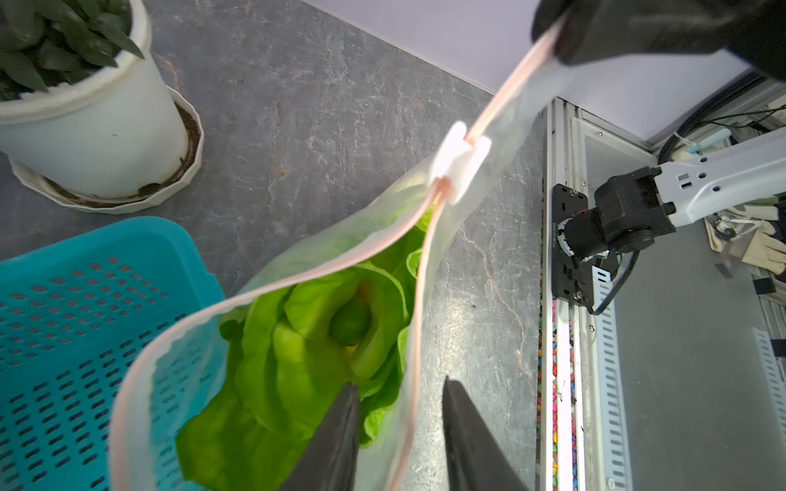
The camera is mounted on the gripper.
Operator: Would the teal basket near (91, 295) be to the left of the fingers in this picture?
Robot: yes
Operator: Which lateral direction should the end effector move to line up with the round white plastic pot near (96, 134)?
Robot: left
Operator: Does the gripper overshoot the teal basket near (91, 295) with its fingertips when it advances 22 cm in its pointing direction?
Robot: yes
Operator: To get the teal basket near (91, 295) to the round white plastic pot near (96, 134), which way does it have to go in the frame: down or up?
Robot: up
